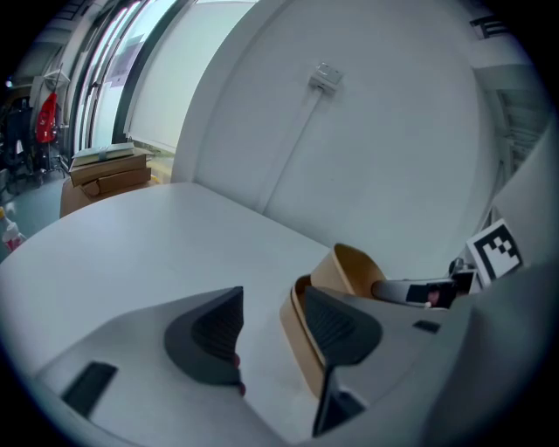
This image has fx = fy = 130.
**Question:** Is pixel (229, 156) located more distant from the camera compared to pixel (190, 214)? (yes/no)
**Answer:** yes

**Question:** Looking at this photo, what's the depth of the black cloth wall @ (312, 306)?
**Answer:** no black cloth wall in view

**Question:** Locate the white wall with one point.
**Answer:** (368, 139)

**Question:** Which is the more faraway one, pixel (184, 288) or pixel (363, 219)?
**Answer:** pixel (363, 219)

